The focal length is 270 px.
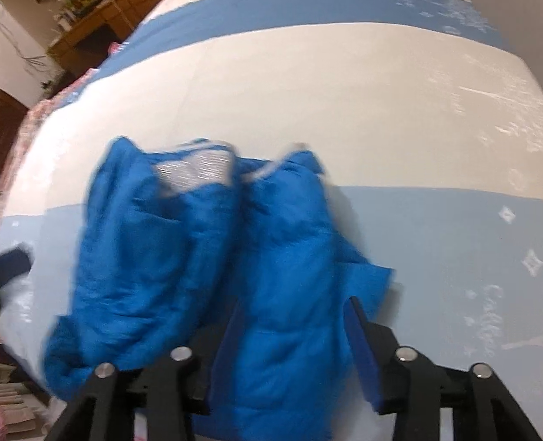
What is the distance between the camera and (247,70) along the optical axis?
367 mm

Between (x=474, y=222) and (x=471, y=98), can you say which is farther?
(x=471, y=98)

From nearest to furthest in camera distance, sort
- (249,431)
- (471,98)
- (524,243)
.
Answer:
(249,431) → (524,243) → (471,98)

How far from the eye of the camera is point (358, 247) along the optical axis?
248 millimetres

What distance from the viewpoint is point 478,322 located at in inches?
7.68

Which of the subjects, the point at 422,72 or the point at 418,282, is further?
the point at 422,72

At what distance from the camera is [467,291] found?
0.683 feet

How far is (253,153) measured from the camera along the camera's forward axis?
0.309 metres

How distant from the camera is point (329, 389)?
0.573 ft

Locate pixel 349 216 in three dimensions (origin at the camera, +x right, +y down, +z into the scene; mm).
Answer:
(76, -4, 259)

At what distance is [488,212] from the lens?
0.742ft

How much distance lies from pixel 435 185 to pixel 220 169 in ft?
0.716

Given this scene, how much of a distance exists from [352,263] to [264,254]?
0.074 meters

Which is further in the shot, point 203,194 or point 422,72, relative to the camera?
point 422,72

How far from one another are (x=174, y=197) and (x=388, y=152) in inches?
8.85

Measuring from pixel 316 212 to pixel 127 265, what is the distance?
14.5 centimetres

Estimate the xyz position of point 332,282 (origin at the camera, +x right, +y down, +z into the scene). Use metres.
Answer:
(0.044, 0.045, 0.188)

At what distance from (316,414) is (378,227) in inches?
7.11

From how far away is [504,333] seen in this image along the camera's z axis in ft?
0.596

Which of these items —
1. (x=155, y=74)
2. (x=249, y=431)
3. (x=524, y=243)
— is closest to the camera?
(x=249, y=431)

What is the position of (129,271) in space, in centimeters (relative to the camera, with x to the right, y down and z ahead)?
(-10.4, 3.5, 17.4)

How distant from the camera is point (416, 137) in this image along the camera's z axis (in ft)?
0.898

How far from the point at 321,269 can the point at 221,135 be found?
22.6 cm
